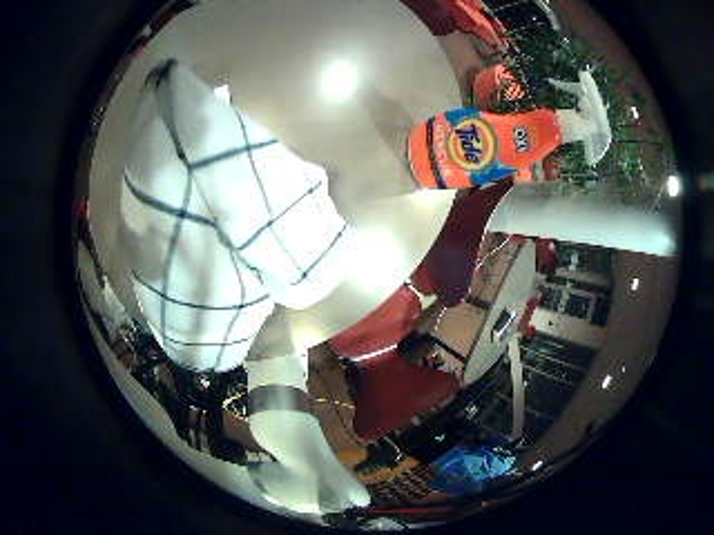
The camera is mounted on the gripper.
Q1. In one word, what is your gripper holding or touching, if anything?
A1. Cloth

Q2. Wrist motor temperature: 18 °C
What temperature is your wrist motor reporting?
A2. My wrist motor is reporting 18 °C.

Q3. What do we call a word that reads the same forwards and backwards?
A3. A word that reads the same in both directions is called a palindrome.

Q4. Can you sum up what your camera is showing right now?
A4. A fisheye view shows a pale round table with a white cloth with dark lines and an orange Tide spray bottle on it, with red chairs and green plants around it.

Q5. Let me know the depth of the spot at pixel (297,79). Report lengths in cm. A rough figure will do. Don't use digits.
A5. eighteen centimetres

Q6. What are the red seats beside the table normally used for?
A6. Sitting on

